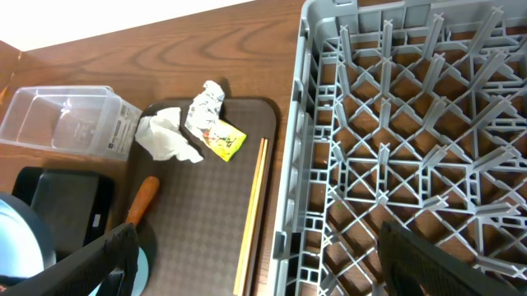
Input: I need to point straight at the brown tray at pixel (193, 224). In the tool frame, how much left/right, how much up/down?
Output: left: 116mm, then down: 236mm
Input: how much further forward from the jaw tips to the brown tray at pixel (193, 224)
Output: 281mm
